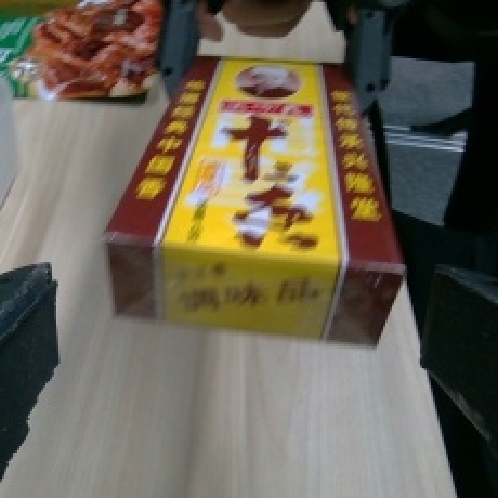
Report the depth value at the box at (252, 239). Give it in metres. 0.106 metres
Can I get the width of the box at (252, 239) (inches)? 2.5 inches
